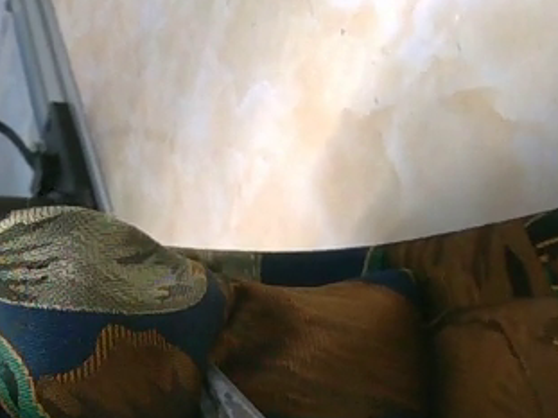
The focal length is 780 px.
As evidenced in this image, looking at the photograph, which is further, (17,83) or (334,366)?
(17,83)

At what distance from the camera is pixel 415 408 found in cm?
15.2

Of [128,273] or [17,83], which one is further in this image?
[17,83]

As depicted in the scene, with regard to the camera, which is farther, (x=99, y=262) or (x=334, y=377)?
(x=334, y=377)

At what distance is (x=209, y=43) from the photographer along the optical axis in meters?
0.287

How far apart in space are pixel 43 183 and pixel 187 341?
341mm

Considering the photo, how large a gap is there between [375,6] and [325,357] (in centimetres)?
9.5

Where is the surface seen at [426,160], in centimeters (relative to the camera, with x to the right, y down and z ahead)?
(3.2, -1.0, 18.4)

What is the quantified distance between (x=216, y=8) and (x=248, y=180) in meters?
0.070

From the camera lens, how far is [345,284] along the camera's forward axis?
16.6cm

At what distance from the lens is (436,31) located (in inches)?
7.25

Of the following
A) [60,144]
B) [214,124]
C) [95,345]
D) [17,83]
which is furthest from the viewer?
[17,83]

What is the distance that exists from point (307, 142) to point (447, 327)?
87mm

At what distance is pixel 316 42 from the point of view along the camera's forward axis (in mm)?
226

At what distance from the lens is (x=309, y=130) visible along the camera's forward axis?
227mm

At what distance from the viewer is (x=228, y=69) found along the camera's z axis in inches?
10.73

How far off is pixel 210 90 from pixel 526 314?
17.4 centimetres

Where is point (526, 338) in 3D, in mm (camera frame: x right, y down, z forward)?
(39, 21, 134)

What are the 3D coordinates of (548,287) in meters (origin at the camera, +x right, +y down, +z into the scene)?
(0.045, 0.014, 0.142)

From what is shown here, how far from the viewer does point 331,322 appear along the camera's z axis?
0.154m

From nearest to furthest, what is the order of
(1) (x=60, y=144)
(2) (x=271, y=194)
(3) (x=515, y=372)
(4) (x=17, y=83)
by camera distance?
(3) (x=515, y=372) → (2) (x=271, y=194) → (1) (x=60, y=144) → (4) (x=17, y=83)

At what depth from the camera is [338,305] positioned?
0.514 ft
